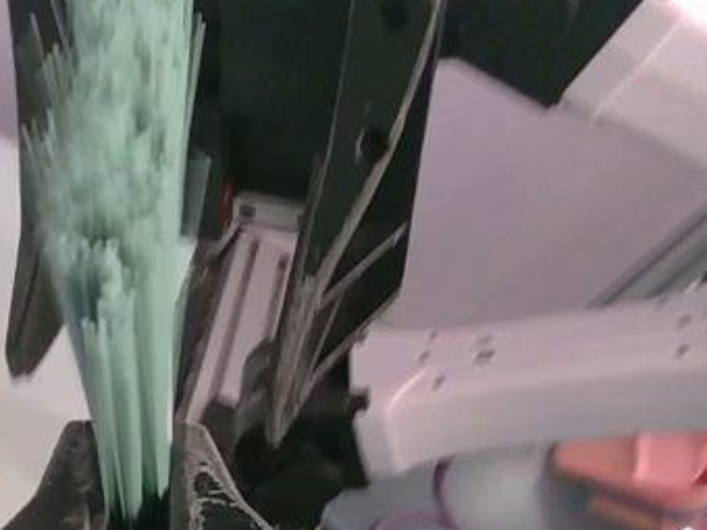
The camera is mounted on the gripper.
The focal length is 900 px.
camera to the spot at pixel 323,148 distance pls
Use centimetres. 27.0
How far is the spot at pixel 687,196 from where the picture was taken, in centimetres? 76.2
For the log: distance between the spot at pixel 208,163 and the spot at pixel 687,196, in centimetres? 56.3
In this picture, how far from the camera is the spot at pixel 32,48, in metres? 0.251
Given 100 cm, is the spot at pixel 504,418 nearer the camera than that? yes
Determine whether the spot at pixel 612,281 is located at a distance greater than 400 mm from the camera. yes
